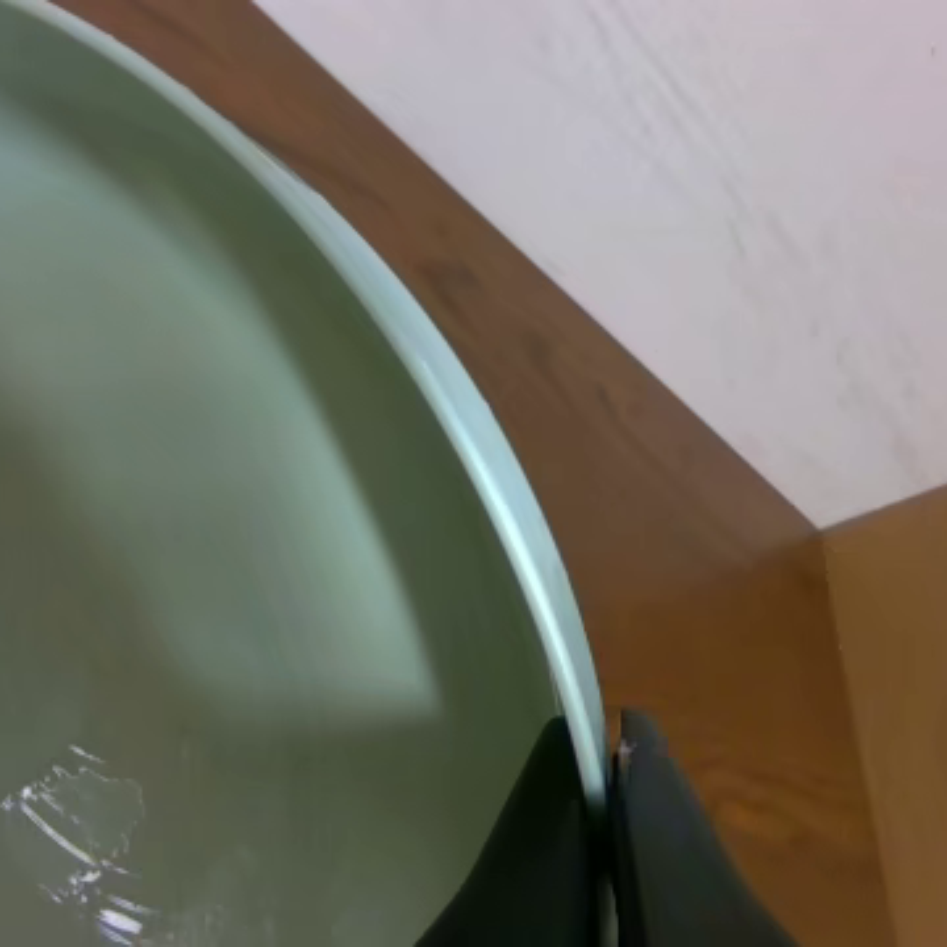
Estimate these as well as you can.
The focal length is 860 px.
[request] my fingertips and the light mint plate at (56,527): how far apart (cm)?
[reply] approx 9.0 centimetres
